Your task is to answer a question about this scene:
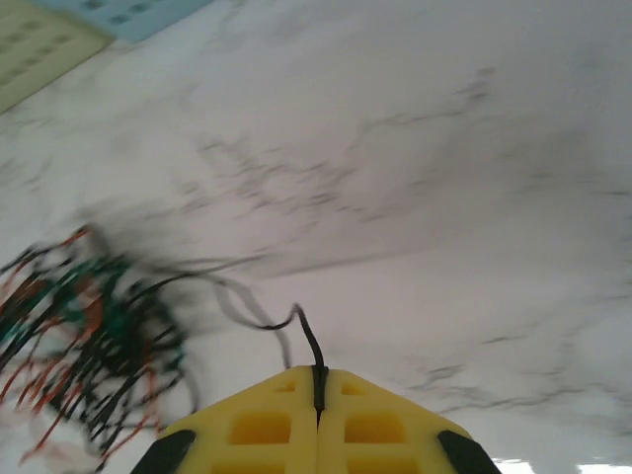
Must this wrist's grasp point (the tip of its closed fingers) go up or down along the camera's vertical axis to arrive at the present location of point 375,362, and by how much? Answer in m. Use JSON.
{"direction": "down", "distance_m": 0.020}

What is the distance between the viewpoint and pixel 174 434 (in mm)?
63

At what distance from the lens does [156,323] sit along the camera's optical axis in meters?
0.22

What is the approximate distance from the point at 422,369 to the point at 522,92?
0.397 ft

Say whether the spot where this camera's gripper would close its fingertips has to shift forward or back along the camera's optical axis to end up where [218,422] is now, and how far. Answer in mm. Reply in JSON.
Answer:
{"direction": "back", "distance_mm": 27}

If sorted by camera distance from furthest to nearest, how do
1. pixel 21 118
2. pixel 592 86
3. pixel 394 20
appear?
pixel 21 118 → pixel 394 20 → pixel 592 86

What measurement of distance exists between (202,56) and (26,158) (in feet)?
0.52

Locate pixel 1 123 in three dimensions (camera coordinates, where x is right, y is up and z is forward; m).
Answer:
(-0.231, 0.085, 0.283)

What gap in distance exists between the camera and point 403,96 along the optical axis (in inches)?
6.77

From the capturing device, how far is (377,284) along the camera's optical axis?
17.5cm

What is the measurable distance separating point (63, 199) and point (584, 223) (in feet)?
0.95

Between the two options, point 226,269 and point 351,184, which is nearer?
point 351,184

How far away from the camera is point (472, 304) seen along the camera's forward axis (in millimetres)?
160

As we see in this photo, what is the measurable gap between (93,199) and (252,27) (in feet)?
0.47

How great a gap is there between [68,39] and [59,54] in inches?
0.63

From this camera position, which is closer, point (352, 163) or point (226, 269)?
point (352, 163)

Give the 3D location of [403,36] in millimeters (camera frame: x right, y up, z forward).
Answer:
(39, 91, 172)

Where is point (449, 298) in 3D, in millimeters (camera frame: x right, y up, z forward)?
(56, -25, 163)

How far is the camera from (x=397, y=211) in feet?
0.56

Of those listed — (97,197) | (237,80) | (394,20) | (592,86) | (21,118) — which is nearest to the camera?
(592,86)

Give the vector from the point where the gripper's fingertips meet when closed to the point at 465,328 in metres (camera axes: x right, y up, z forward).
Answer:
(0.061, -0.001, 0.068)

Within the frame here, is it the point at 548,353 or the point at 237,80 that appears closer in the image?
the point at 548,353

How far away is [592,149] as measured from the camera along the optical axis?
0.14m

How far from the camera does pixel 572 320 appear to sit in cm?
14.6

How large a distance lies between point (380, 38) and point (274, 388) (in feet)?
0.53

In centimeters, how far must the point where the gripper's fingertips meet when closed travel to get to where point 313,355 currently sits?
9.5

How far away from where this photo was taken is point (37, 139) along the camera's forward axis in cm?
26.8
